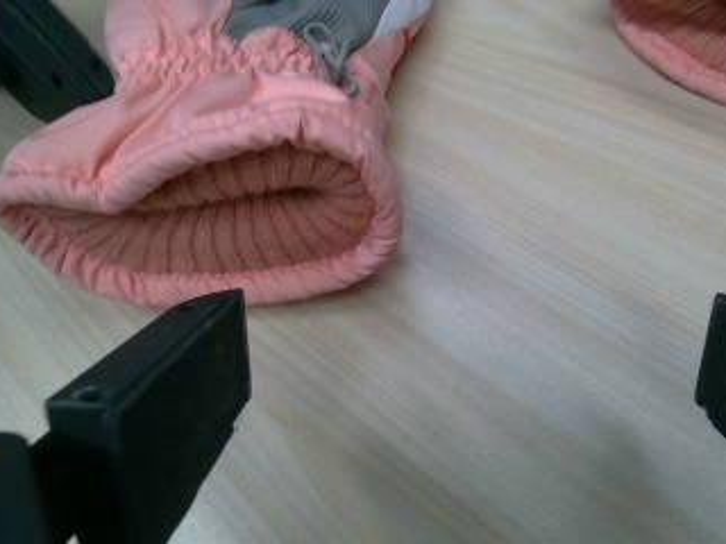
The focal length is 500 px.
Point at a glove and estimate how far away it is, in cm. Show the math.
Location: (205, 187)
Endpoints: (10, 153), (382, 153)
Size in the image = 382 − 10 = 372 px
Physical size ≈ 8.8 cm
Depth = focal length × physical size / size in the image = 500 × 8.8 / 372 = 11.8 cm
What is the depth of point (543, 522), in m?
0.107
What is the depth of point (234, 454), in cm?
11.9
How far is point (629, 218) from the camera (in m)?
0.147
